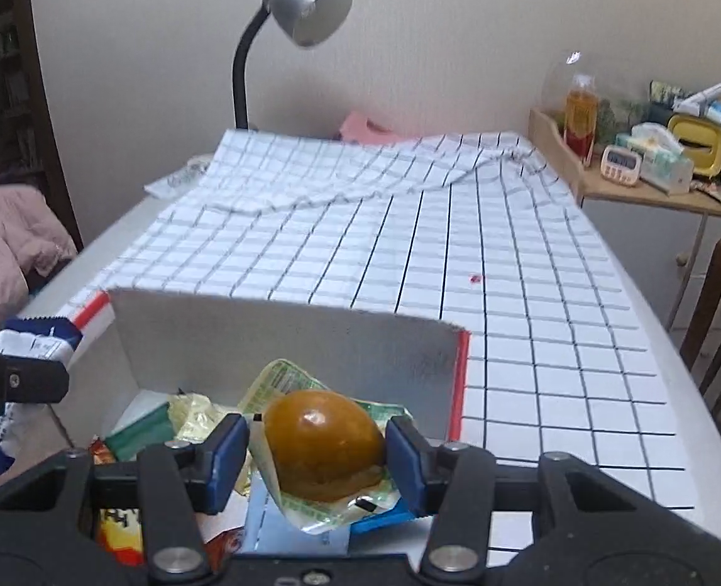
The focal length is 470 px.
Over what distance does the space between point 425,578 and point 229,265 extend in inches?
21.88

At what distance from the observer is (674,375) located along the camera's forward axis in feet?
1.266

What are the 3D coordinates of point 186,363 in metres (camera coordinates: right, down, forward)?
(-0.139, 0.056, 0.354)

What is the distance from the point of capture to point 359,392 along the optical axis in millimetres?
331

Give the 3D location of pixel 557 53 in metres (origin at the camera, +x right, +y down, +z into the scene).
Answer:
(0.452, -0.538, 0.887)

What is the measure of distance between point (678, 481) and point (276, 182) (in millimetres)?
740

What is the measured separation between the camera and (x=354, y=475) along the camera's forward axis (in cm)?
12.7

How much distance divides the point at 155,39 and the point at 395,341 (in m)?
1.029

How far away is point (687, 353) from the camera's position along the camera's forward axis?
751 mm

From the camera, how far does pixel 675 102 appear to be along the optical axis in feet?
2.721

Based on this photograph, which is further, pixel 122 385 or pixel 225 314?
pixel 122 385

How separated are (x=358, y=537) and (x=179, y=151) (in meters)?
1.065

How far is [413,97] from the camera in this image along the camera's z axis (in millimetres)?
990

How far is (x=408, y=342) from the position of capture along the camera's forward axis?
30.2 centimetres

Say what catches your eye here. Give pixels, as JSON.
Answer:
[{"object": "clear green-printed wrapper", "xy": [325, 444]}]

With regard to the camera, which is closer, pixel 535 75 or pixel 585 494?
pixel 585 494

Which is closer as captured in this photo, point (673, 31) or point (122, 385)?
point (122, 385)

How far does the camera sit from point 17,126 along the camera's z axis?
249.0cm
